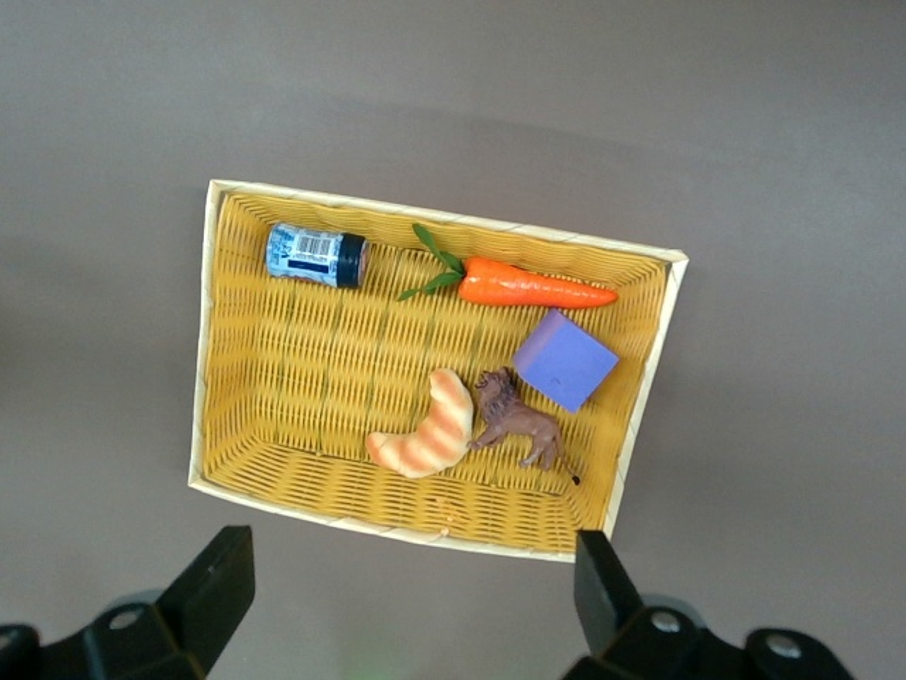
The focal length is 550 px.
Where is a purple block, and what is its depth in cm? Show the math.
Position in the image: (561, 360)
Edge pixels: (530, 336), (596, 388)
Apparent size = sqrt((596 - 530)**2 + (388 - 336)**2) = 84 px
Physical size ~ 7.3 cm
Distance from the camera = focal length * physical size / apparent size = 550 * 7.3 / 84 = 47.8 cm
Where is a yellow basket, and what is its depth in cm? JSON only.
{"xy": [309, 367], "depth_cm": 53.4}
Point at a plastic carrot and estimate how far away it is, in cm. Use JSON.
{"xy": [489, 282], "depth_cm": 47.6}
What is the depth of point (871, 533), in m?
0.554
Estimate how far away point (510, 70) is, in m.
0.472
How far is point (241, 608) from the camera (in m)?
0.142
